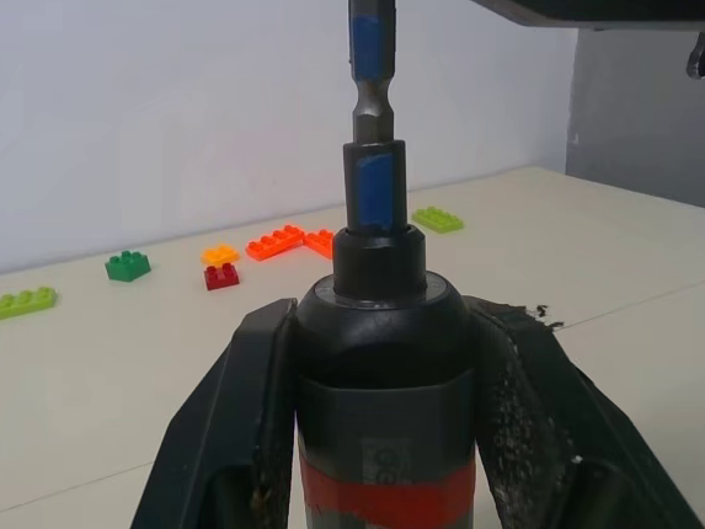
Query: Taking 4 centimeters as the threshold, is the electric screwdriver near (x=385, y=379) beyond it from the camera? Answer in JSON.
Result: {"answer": true}
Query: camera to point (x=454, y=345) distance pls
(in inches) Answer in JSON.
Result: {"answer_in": 3.2}
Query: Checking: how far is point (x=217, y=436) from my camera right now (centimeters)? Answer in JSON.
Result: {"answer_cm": 6.2}
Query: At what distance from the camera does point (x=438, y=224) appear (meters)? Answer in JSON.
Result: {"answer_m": 0.561}
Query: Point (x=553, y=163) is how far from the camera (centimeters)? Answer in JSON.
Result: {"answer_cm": 82.9}
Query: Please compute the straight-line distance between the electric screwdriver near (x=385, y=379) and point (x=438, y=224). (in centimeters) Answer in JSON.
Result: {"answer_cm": 49.5}
